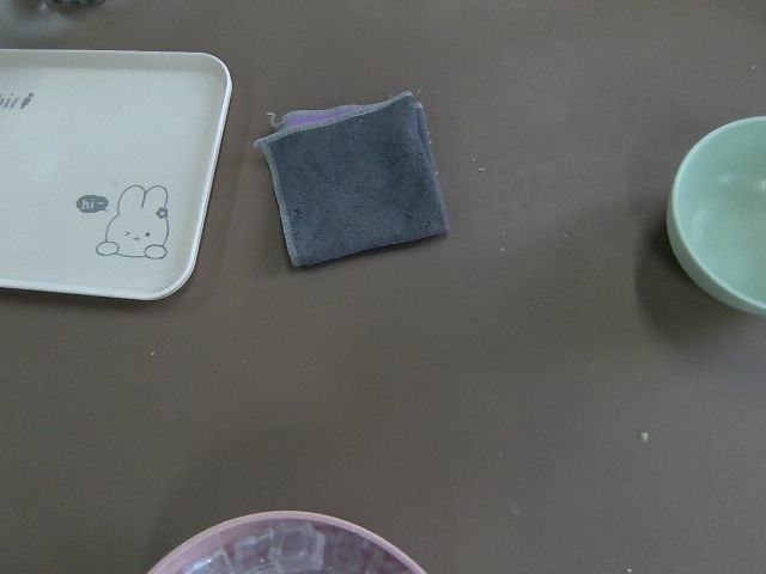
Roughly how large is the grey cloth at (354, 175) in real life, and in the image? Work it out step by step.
Physical size ≈ 12.5 cm
Opposite edges: (275, 194), (431, 157)
Size in the image = √((431 − 275)² + (194 − 157)²) = 160 px
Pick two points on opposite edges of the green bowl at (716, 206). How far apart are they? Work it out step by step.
Physical size ≈ 10.9 cm
Opposite edges: (716, 129), (716, 298)
Size in the image = 298 − 129 = 169 px
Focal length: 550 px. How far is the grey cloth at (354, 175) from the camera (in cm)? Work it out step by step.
Distance from the camera = focal length × physical size ÷ size in the image = 550 × 12.5 ÷ 160 = 43.0 cm
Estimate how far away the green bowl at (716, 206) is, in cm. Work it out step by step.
Distance from the camera = focal length × physical size ÷ size in the image = 550 × 10.9 ÷ 169 = 35.5 cm
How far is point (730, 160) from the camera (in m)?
0.372
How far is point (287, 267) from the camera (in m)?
0.424
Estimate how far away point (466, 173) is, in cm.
43.0
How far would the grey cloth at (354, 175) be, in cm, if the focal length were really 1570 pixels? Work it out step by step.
Distance from the camera = focal length × physical size ÷ size in the image = 1570 × 12.5 ÷ 160 = 122.7 cm
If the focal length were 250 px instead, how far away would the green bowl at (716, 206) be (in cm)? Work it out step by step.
Distance from the camera = focal length × physical size ÷ size in the image = 250 × 10.9 ÷ 169 = 16.1 cm
